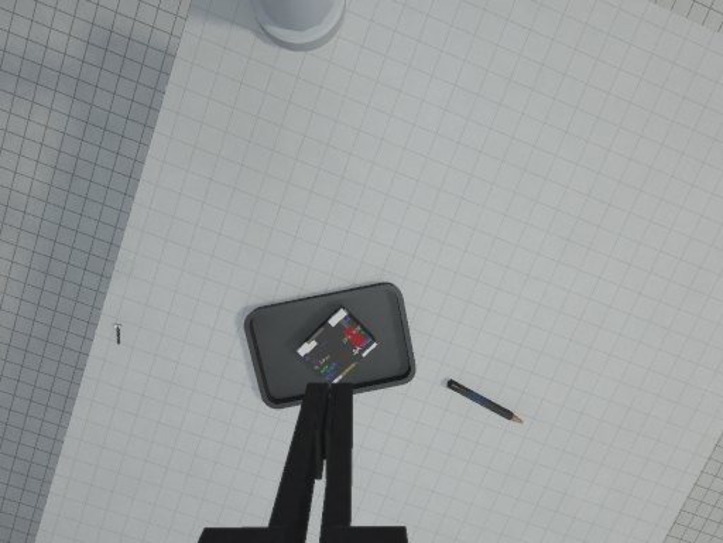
1. In this picture, how far from the camera is the box at pixel (336,344)? (in cm) Leave out the unit.
36.2
2. Determine the distance from pixel (209,406) to the box at pixel (336,344). (in cm) Leave out the unit.
16.7
3. What's the range from the camera to pixel (610,173)? (in cm) Leave out the unit.
36.8
